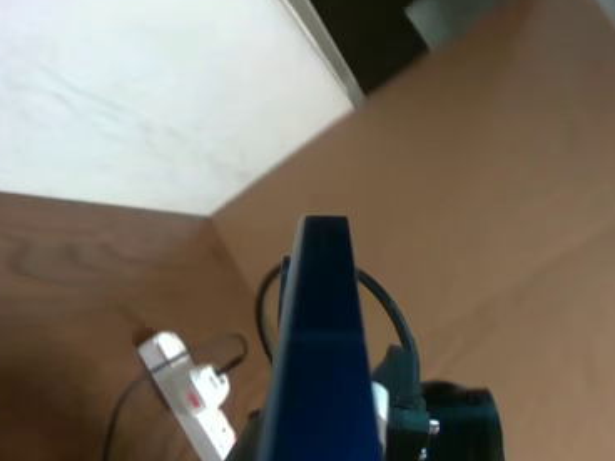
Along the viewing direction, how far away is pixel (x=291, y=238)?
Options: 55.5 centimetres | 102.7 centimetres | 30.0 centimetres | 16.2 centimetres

102.7 centimetres

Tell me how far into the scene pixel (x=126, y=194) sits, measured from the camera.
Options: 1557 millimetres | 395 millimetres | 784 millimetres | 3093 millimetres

784 millimetres

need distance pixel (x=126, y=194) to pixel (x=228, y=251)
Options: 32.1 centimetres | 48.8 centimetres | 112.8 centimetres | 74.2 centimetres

32.1 centimetres

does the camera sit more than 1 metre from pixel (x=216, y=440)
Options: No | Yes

No

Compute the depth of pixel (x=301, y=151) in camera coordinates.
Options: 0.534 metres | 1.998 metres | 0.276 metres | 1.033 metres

1.033 metres

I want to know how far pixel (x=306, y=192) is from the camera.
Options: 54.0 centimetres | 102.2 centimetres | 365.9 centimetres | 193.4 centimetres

102.2 centimetres

